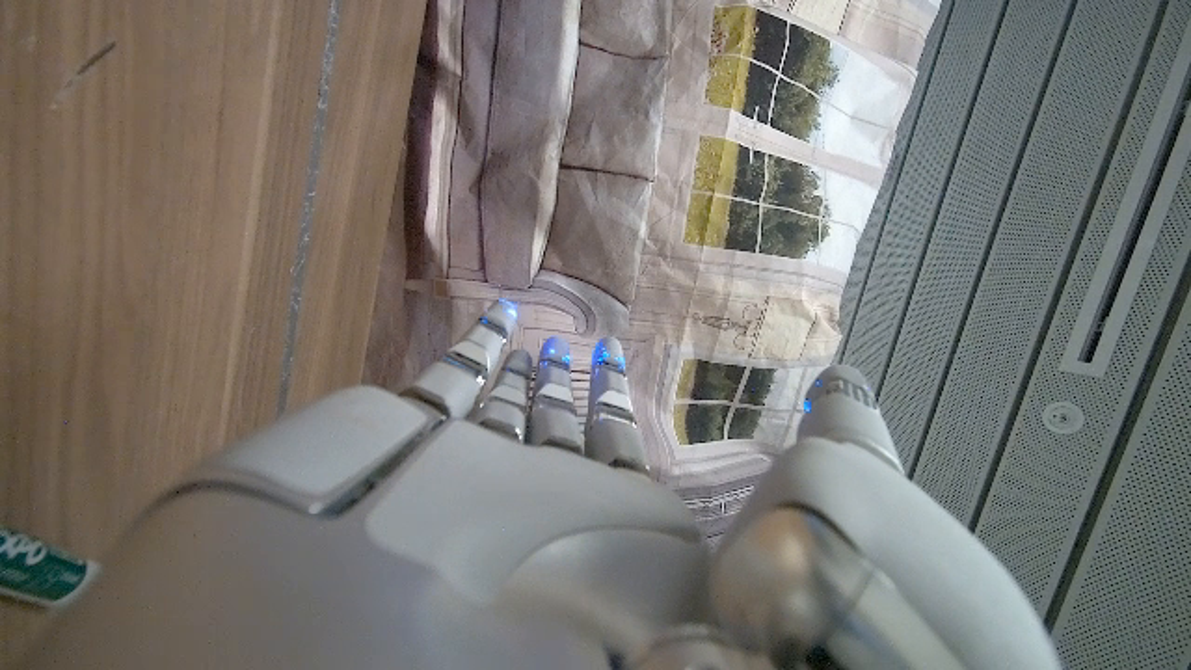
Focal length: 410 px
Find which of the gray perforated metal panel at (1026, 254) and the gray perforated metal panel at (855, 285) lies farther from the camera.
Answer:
The gray perforated metal panel at (855, 285) is further away.
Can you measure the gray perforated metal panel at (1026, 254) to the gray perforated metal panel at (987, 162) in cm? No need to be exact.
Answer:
Just about 32 cm.
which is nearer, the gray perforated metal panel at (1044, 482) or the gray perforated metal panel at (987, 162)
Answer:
The gray perforated metal panel at (1044, 482) sits closer.
